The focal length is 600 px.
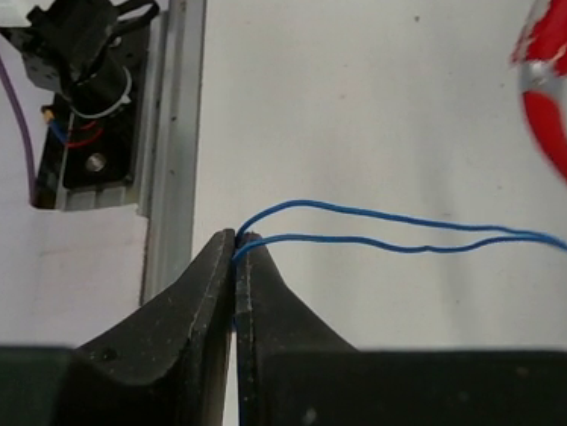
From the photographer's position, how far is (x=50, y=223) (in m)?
0.54

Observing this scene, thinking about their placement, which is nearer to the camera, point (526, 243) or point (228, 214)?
point (526, 243)

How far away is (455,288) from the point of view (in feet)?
1.39

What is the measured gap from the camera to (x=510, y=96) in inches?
19.00

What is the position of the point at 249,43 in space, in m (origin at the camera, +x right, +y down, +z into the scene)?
(-0.034, -0.167, 0.576)

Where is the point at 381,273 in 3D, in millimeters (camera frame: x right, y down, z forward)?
(71, 44, 442)

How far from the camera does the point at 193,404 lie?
0.154 ft

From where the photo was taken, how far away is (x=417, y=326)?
0.42 metres

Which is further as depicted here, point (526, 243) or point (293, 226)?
point (293, 226)

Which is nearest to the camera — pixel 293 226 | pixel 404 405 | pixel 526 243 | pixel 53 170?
pixel 404 405

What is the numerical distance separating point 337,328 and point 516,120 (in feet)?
0.71

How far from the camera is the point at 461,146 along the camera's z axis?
0.47m

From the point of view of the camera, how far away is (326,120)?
0.51 m

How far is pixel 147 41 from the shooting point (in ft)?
1.99

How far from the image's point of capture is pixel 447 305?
1.382 ft

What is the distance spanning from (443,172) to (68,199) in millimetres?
333

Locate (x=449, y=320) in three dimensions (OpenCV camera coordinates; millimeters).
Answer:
(114, 73, 416)

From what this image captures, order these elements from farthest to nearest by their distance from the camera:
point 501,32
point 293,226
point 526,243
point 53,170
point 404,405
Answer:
point 53,170
point 501,32
point 293,226
point 526,243
point 404,405

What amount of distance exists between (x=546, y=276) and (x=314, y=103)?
235 mm

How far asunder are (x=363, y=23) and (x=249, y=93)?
0.13m

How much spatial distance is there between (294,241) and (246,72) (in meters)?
0.19

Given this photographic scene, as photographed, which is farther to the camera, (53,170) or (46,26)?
(53,170)

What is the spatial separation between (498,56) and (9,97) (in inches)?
17.37
